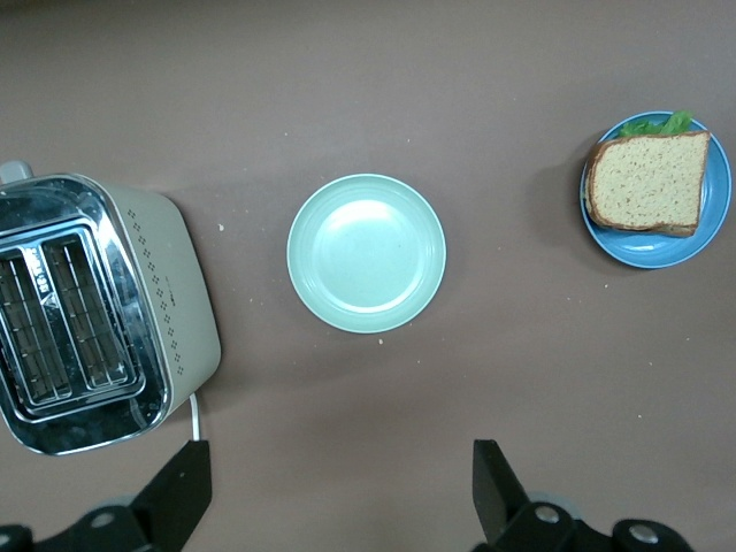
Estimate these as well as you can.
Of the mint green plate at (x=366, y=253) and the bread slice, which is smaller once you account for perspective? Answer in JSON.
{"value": "bread slice"}
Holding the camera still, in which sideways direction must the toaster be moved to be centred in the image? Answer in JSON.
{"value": "right"}
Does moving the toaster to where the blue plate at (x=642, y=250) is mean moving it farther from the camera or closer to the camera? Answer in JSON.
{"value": "farther"}
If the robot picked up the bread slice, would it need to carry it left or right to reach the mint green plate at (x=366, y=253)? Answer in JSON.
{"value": "left"}
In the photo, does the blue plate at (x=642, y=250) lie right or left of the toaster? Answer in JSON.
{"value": "right"}
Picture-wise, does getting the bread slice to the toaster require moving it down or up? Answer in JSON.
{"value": "down"}
